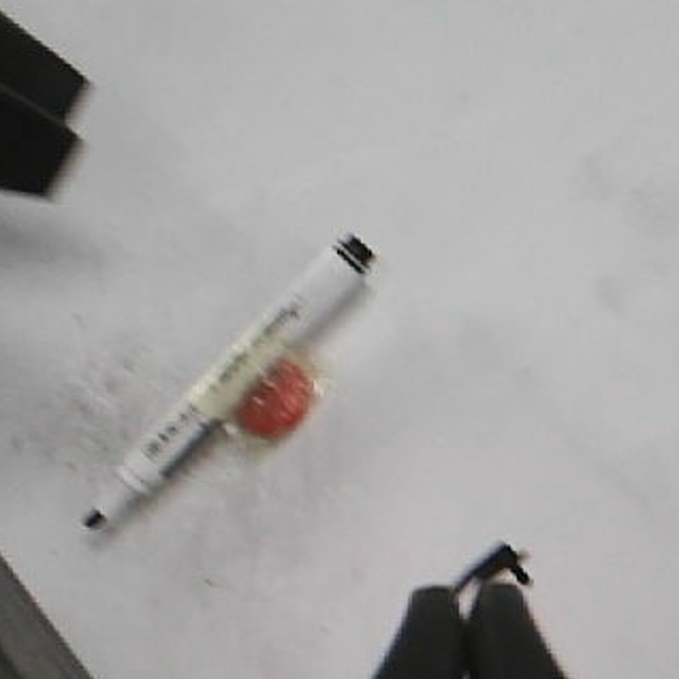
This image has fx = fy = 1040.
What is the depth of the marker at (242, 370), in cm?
38.7
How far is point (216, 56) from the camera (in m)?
0.462
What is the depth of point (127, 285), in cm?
43.3
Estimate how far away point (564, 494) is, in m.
0.338
